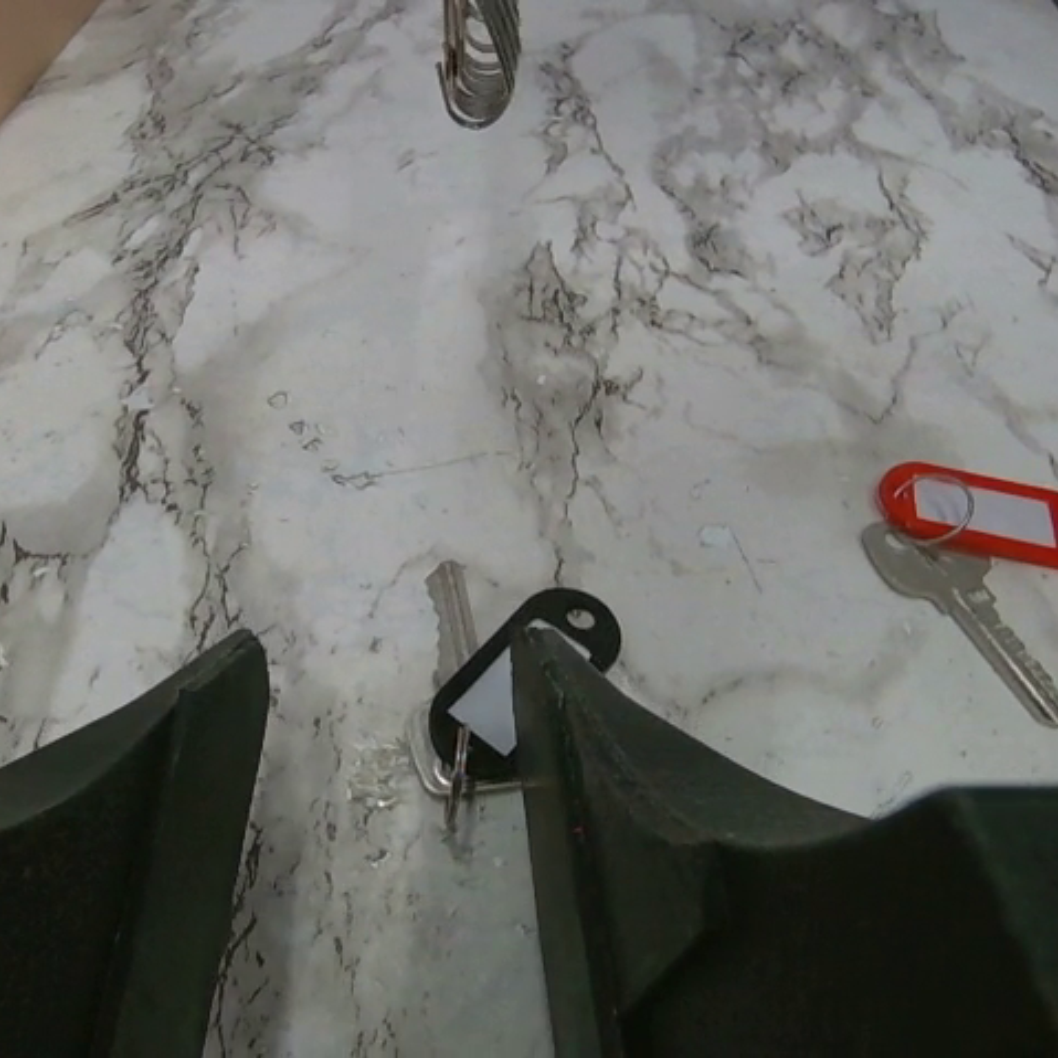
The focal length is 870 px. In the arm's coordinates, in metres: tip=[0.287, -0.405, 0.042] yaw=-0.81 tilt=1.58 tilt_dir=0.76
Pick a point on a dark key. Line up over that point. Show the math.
Dark key: at (489, 696)
Where the gripper would land: (399, 722)
Error right in the image ≈ 0.018 m
Error up in the image ≈ 0.005 m
Image right, in the arm's axes = (cos(yaw), sin(yaw)) = (cos(-0.81), sin(-0.81)) = (0.689, -0.724)
Image up, in the arm's axes = (-sin(yaw), cos(yaw)) = (0.724, 0.689)
Move = error right × image right + error up × image up = 0.018 × (0.689, -0.724) + 0.005 × (0.724, 0.689) = (0.016, -0.010) m
New position = tip + move = (0.287, -0.405) + (0.016, -0.010) = (0.303, -0.415) m
Length of the move = √(0.016² + (-0.010)²) = 0.019 m
Lined up already (within 0.02 m)? 0.019 < 0.02, so yes
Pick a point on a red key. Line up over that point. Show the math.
Red key: at (997, 526)
Where the gripper would land: (399, 722)
Error right in the image ≈ 0.133 m
Error up in the image ≈ 0.042 m
Image right, in the arm's axes = (cos(yaw), sin(yaw)) = (cos(-0.81), sin(-0.81)) = (0.689, -0.724)
Image up, in the arm's axes = (-sin(yaw), cos(yaw)) = (0.724, 0.689)
Move = error right × image right + error up × image up = 0.133 × (0.689, -0.724) + 0.042 × (0.724, 0.689) = (0.122, -0.067) m
New position = tip + move = (0.287, -0.405) + (0.122, -0.067) = (0.409, -0.472) m
Length of the move = √(0.122² + (-0.067)²) = 0.139 m
Lined up already (within 0.02 m)? 0.139 ≥ 0.02, so no
